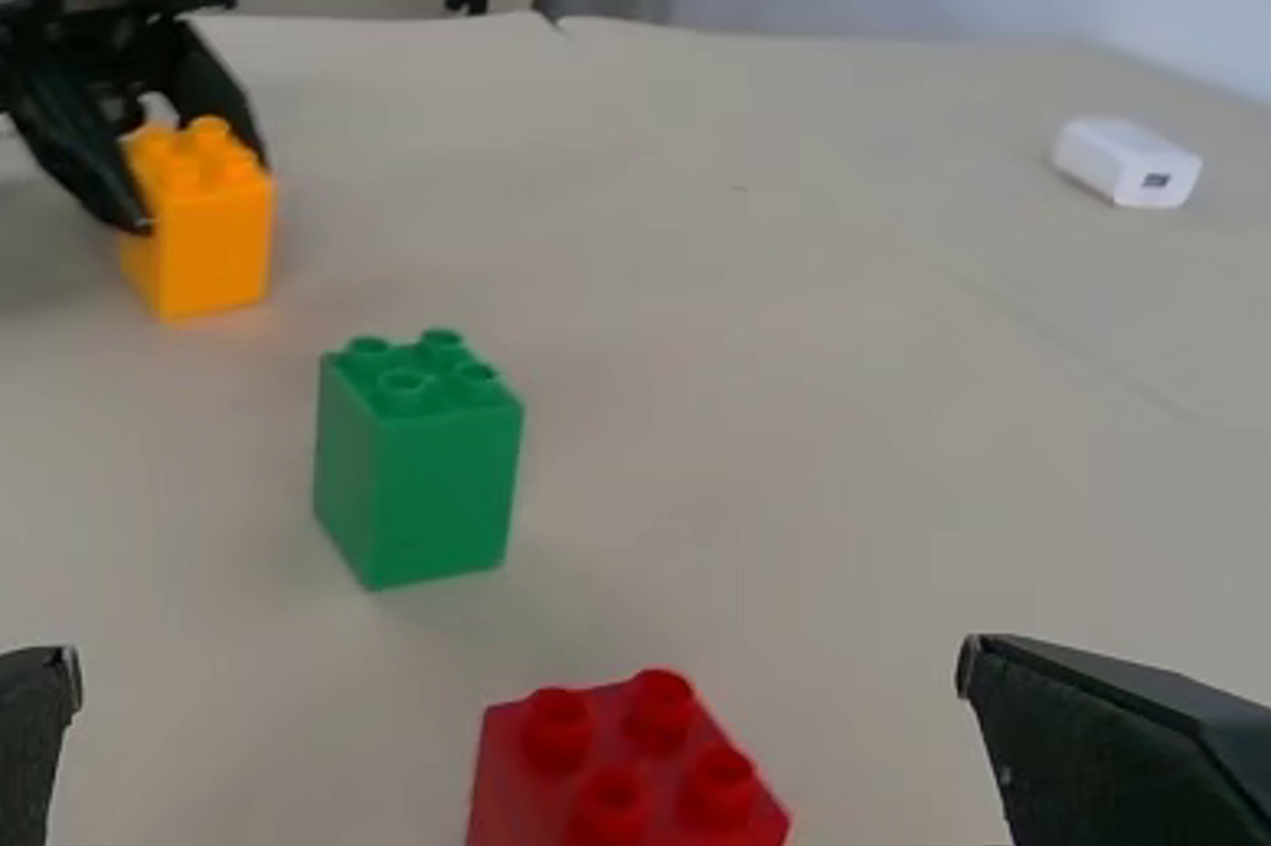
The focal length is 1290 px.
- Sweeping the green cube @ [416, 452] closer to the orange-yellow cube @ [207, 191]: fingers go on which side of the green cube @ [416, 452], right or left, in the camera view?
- right
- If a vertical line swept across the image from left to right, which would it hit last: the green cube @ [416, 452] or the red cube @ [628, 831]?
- the red cube
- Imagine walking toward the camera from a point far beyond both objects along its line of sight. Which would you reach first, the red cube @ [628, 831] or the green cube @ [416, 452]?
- the green cube
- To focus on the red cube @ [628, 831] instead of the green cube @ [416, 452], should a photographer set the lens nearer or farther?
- nearer
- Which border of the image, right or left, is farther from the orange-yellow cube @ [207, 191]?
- right
